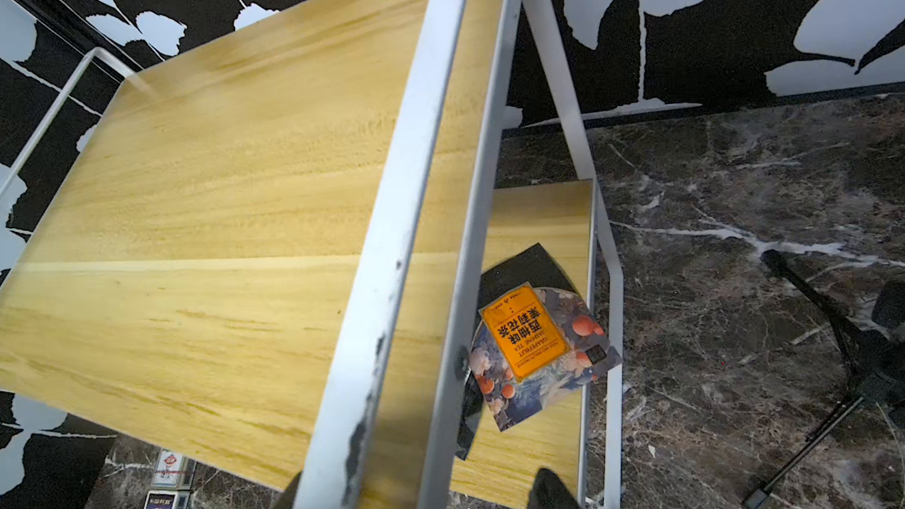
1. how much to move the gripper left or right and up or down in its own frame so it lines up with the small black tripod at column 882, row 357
273 millimeters right, then 79 millimeters down
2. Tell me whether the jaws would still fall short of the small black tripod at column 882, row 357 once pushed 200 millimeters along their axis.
no
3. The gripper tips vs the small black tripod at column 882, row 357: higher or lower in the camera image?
lower
